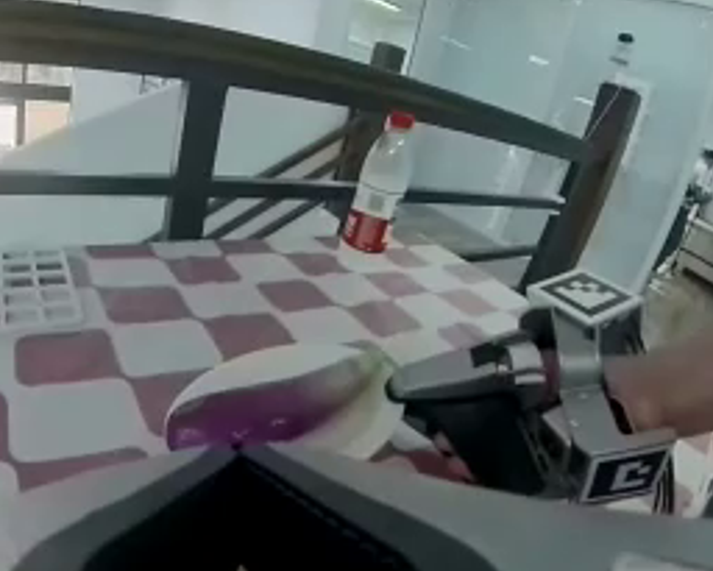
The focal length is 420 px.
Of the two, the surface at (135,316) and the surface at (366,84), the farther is the surface at (366,84).
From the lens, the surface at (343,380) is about 30.8 centimetres away.
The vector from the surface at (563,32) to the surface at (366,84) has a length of 389.0 centimetres.
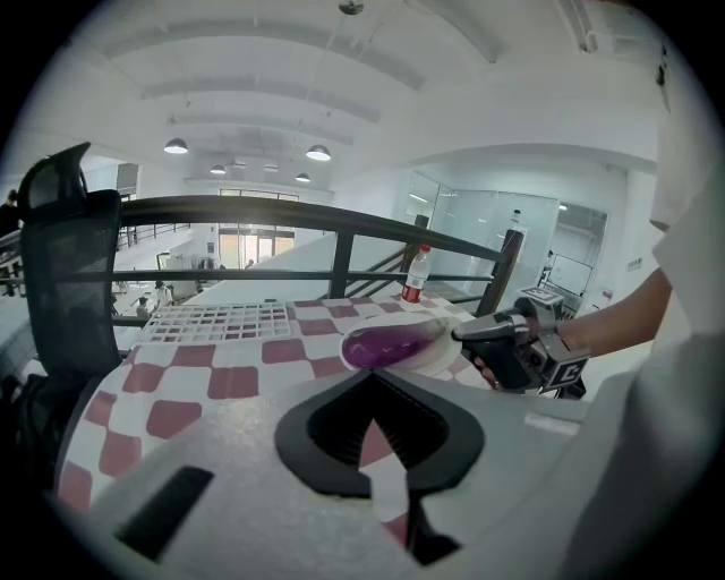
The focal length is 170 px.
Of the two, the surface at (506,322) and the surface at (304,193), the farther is the surface at (304,193).
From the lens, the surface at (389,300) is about 65.0 centimetres away.
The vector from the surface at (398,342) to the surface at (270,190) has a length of 738.0 centimetres.
